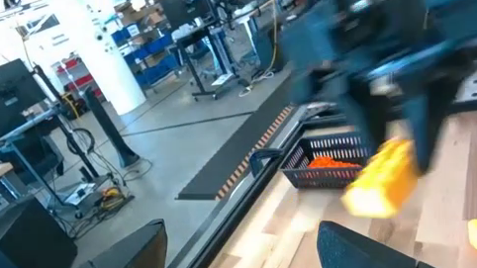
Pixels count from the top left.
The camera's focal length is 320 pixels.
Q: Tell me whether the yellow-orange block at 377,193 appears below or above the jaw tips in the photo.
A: Above.
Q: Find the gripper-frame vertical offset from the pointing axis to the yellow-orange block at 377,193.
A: Down: 1.3 in.
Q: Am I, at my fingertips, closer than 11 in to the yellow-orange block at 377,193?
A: Yes.
